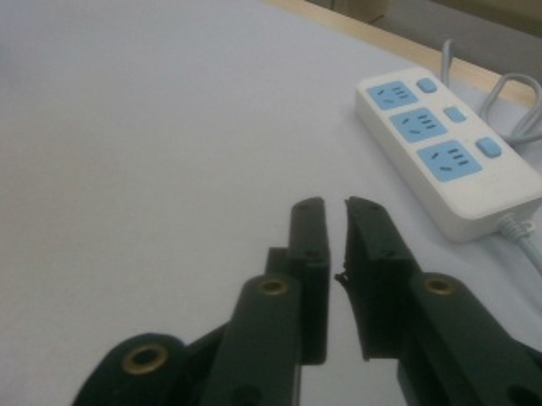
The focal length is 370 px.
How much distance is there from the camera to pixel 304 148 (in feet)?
0.988

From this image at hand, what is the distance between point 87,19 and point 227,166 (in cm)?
29.5

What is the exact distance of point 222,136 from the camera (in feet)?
1.013

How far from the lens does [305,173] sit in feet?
0.924

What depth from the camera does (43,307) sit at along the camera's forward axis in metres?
0.210

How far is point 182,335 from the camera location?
20.0cm

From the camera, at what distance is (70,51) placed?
38.9 cm

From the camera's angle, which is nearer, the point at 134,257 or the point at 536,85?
the point at 134,257

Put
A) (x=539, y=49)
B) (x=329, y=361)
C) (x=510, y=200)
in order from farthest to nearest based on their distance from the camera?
(x=539, y=49) → (x=510, y=200) → (x=329, y=361)

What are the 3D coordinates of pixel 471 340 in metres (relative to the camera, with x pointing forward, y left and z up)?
(0.054, -0.031, -0.021)

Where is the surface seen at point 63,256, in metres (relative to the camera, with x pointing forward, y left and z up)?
(0.232, 0.124, -0.032)

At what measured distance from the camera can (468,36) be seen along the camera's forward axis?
1.780 metres

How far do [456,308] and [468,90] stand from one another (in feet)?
1.252

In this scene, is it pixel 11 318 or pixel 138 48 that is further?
pixel 138 48

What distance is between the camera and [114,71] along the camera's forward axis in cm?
36.8

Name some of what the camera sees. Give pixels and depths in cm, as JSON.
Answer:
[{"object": "power strip", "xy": [442, 156], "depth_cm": 25.0}]

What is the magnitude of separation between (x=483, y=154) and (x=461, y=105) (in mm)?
58

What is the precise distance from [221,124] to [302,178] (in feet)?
0.300
